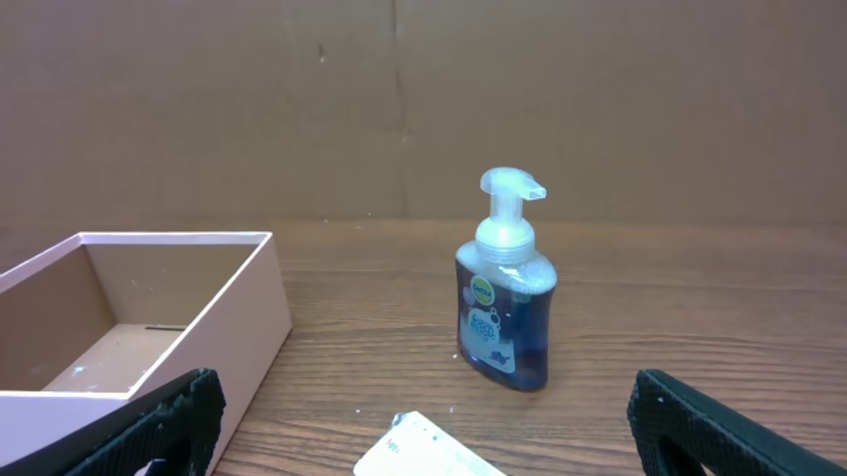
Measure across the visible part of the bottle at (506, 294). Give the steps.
Actual size ≈ 16.9 cm
Endpoints: (504, 168), (508, 386)
Size in pixels = √((508 − 504)² + (386 − 168)²) = 218 px
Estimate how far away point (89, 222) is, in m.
0.691
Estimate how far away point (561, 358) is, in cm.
36.2
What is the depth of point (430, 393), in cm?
33.6
